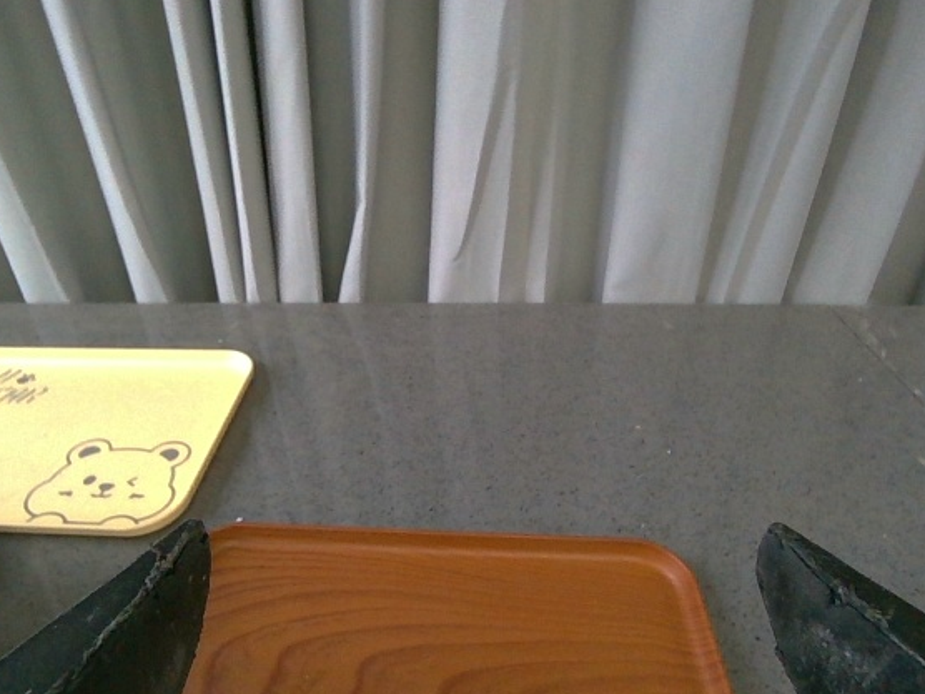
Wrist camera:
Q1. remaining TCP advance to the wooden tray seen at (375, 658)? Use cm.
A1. 15.6

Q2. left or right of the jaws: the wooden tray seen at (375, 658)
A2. left

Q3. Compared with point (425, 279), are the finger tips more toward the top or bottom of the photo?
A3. bottom

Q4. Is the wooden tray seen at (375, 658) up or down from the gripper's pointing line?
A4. down

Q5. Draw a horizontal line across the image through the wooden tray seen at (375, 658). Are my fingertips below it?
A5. no

